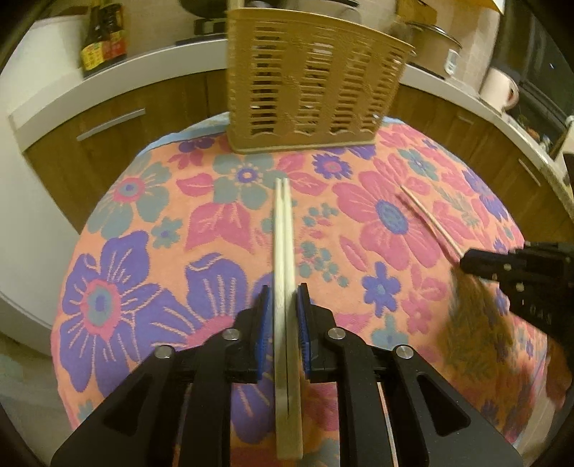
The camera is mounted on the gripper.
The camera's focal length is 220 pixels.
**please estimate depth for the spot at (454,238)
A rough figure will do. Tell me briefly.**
The depth is 178 millimeters.

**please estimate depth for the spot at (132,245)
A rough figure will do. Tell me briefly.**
The depth is 137 millimeters.

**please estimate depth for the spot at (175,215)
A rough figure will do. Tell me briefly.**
The depth is 157 millimeters.

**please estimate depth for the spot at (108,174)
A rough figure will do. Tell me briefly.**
The depth is 312 millimeters.

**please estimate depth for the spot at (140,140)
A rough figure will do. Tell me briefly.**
The depth is 298 millimeters.

